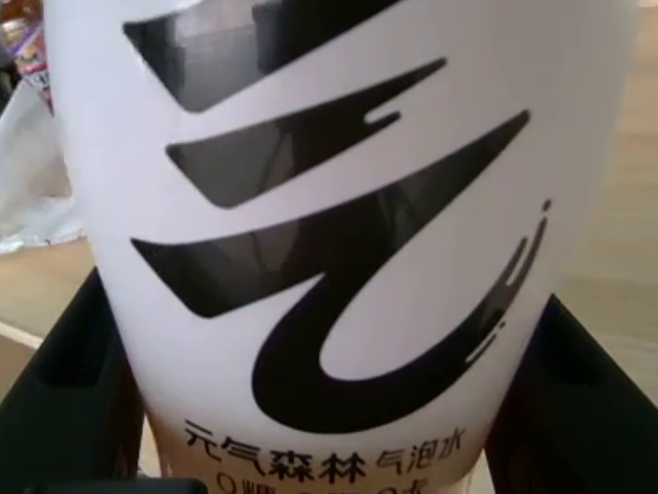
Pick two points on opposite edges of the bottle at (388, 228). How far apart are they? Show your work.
Real size ≈ 5.9 cm
Endpoints: (88, 228), (576, 228)
Apparent size = 576 - 88 = 488 px
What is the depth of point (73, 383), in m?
0.083
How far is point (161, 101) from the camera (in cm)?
5.3
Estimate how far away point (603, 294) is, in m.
0.277
